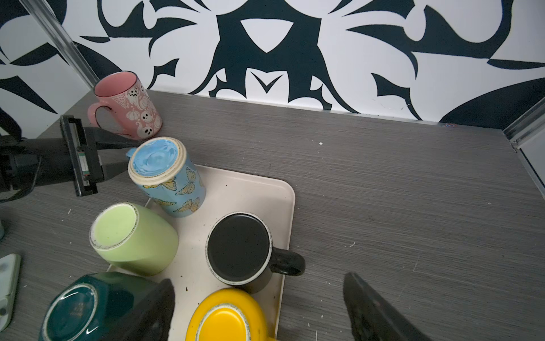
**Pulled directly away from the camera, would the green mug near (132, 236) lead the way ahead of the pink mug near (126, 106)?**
no

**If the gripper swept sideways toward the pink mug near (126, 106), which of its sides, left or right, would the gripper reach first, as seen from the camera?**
right

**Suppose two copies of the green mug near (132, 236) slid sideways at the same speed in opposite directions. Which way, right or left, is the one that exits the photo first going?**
left

